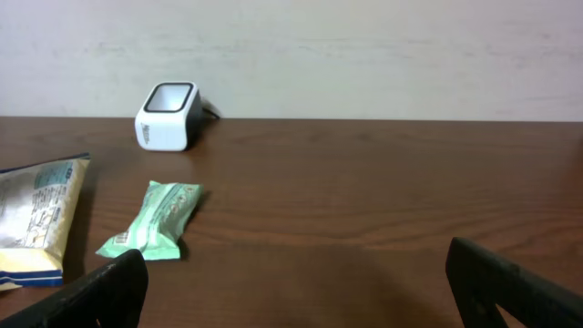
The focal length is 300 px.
> Held up as a printed transparency and seen from its reverse side, which side of the packet located at (x=39, y=186) would the pale green pouch be on, right or left?
left
> If x runs from the photo's left edge rightward, is the packet located at (x=39, y=186)'s x minus the pale green pouch's x negative?
yes
